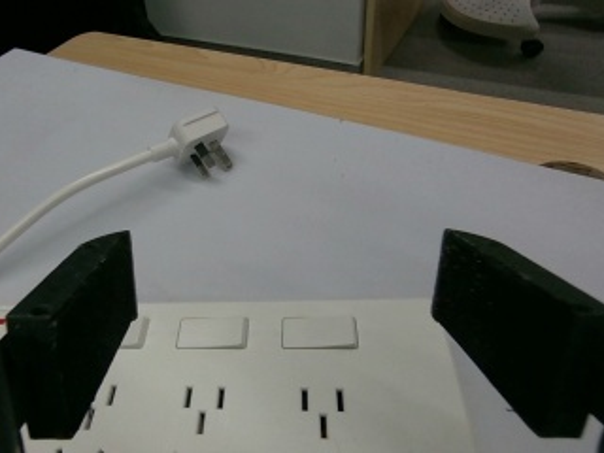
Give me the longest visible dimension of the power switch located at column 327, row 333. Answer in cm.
2.8
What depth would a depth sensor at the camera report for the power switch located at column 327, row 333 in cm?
16.4
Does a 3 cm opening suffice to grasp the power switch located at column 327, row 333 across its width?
Yes.
